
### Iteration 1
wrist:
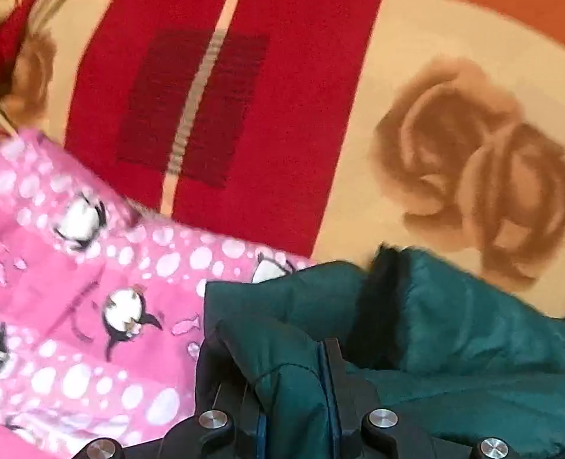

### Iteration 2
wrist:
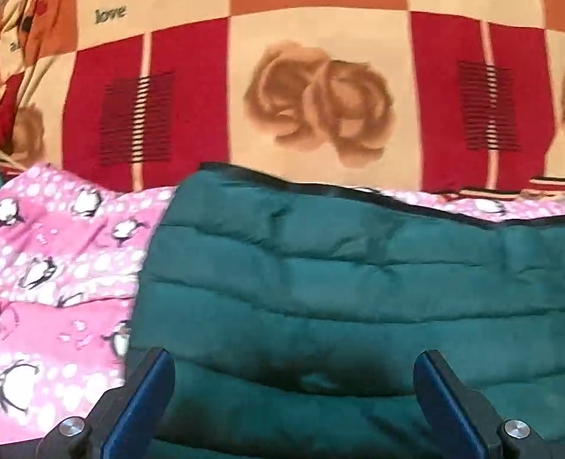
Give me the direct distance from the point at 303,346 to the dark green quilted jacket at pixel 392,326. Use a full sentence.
The real-world distance between the point at 303,346 and the dark green quilted jacket at pixel 392,326 is approximately 5.1 centimeters.
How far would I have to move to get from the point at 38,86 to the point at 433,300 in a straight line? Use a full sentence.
The point at 38,86 and the point at 433,300 sit about 64.0 centimeters from each other.
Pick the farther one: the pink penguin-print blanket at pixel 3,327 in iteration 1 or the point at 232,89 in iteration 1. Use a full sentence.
In terms of distance to the camera, between the pink penguin-print blanket at pixel 3,327 in iteration 1 and the point at 232,89 in iteration 1 the larger belongs to the point at 232,89 in iteration 1.
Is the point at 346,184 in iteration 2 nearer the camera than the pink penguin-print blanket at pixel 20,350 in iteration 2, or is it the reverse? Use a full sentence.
Looking at the point at 346,184 in iteration 2 and the pink penguin-print blanket at pixel 20,350 in iteration 2, what sits nearer the lens is the pink penguin-print blanket at pixel 20,350 in iteration 2.
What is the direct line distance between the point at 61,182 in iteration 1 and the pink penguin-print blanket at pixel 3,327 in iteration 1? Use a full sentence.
The point at 61,182 in iteration 1 and the pink penguin-print blanket at pixel 3,327 in iteration 1 are 13.6 centimeters apart.
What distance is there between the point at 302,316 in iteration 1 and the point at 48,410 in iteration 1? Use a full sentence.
The distance from the point at 302,316 in iteration 1 to the point at 48,410 in iteration 1 is 17.1 centimeters.
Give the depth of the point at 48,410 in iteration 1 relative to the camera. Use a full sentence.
The distance from the camera to the point at 48,410 in iteration 1 is 17.0 centimeters.
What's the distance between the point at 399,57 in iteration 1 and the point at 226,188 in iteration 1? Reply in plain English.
Straight-line distance, the point at 399,57 in iteration 1 to the point at 226,188 in iteration 1: 18.1 centimeters.
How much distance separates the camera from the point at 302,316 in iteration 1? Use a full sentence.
Looking through the camera, the point at 302,316 in iteration 1 is about 21.0 centimeters away.
